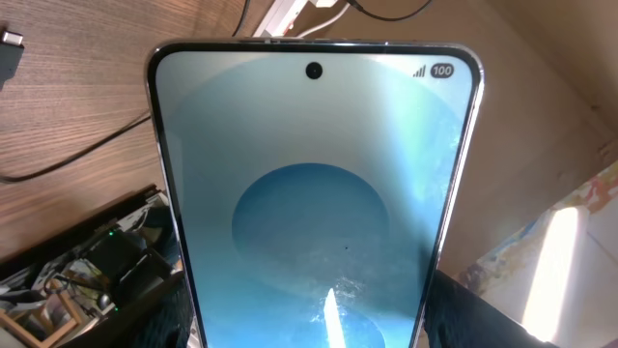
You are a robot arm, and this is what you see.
How far does the surface at (299, 326) lie from the point of view of this shot?
I'd say 95 millimetres.
Need depth of the surface at (222, 256) from the camera.
It's roughly 84 millimetres from the lens.
Work out how far the surface at (406, 243) is from the camera's viewpoint.
The surface at (406, 243) sits about 85 millimetres away.
What distance is the surface at (16, 310) from the camera at?
391 millimetres.
Which of the surface at (289, 215) or the surface at (128, 189) is the shorter distance from the camera?
The surface at (289, 215) is closer to the camera.
